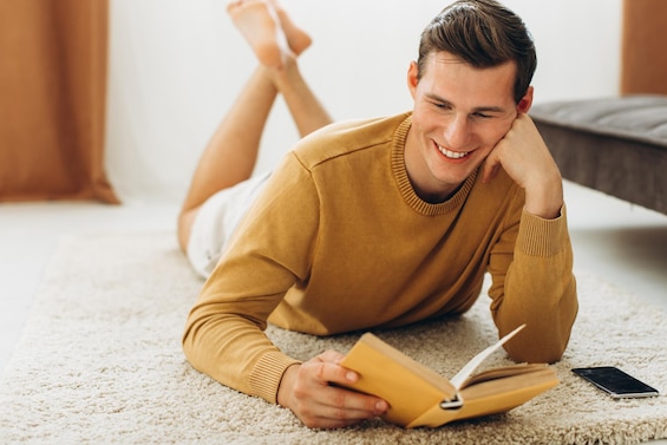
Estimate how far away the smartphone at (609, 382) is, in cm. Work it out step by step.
Opposite edges: (571, 370), (658, 393)
Real span across the view ≈ 15.5 cm
Span in pixels = sqrt((658 - 571)^2 + (393 - 370)^2) = 90 px
Focal length ≈ 960 px
Distance = focal length * real span / span in pixels = 960 * 15.5 / 90 = 165.3 cm
